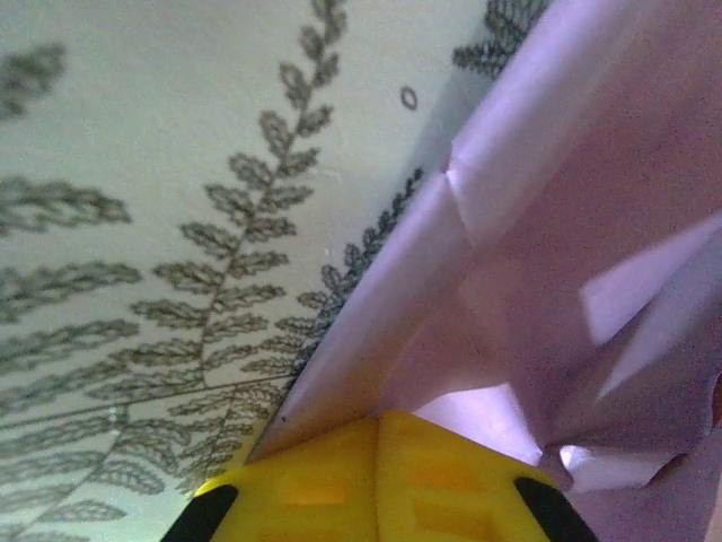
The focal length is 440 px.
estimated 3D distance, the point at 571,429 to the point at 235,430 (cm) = 13.2
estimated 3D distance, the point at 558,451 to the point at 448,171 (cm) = 14.1
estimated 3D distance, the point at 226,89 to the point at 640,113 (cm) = 6.4
